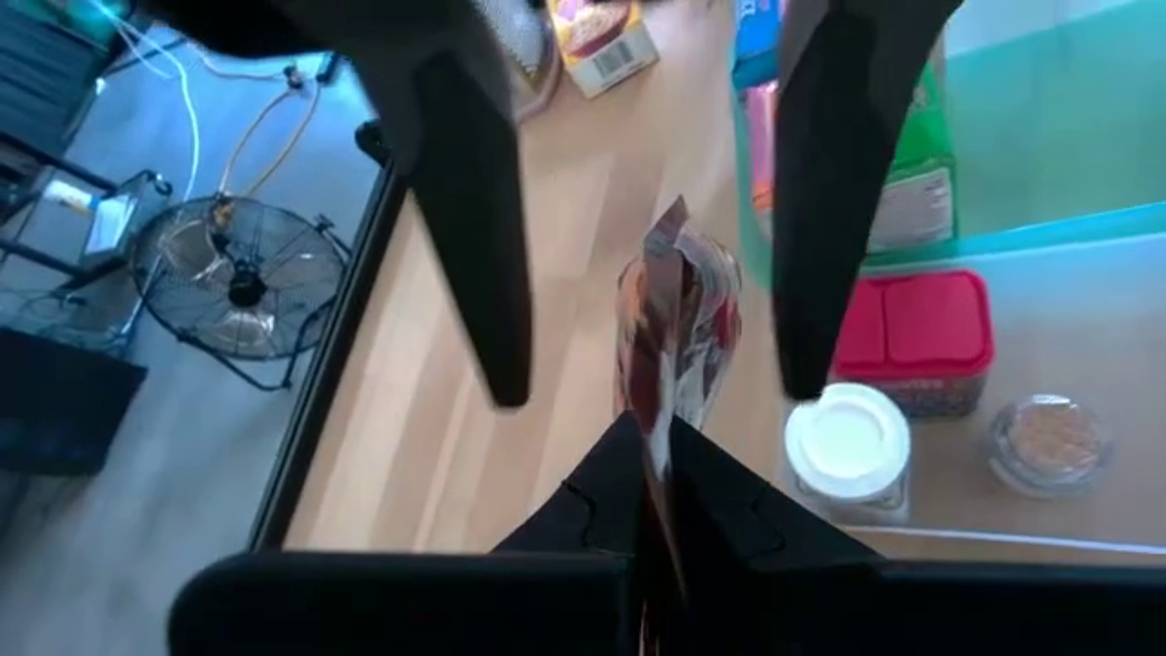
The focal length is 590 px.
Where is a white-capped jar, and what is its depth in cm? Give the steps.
Location: (851, 443)
Endpoints: (840, 507), (854, 382)
Apparent size = √((854 - 840)² + (507 - 382)²) = 126 px
Actual size ≈ 4.9 cm
Depth = focal length · actual size / apparent size = 590 · 4.9 / 126 = 22.9 cm
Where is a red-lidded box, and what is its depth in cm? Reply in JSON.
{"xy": [913, 328], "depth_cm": 25.4}
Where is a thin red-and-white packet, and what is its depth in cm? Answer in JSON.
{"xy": [673, 338], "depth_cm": 10.3}
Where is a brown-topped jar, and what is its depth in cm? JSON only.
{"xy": [1041, 438], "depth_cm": 23.7}
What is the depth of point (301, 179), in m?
2.404
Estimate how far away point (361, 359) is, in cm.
54.5
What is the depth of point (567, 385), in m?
0.429
